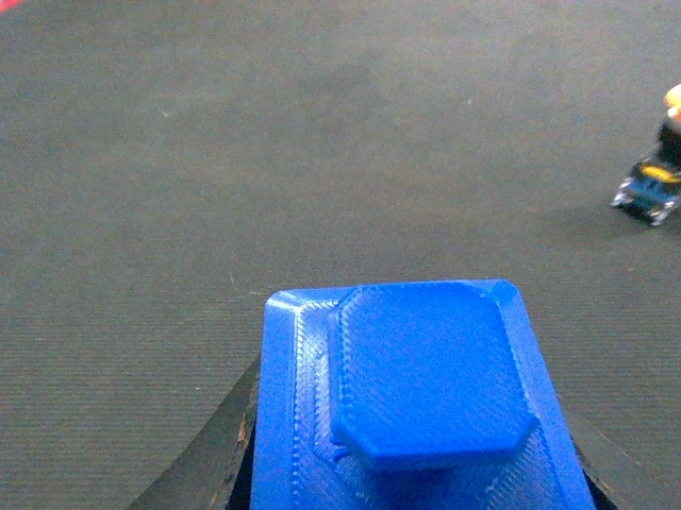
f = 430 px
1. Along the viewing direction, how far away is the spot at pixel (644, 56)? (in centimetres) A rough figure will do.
49
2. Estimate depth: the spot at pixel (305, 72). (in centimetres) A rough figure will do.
48
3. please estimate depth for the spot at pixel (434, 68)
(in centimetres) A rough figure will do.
48
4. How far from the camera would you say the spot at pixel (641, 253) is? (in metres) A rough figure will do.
0.26
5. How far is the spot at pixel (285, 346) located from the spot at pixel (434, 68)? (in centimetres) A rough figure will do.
48
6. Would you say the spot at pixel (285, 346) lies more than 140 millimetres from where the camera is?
No.
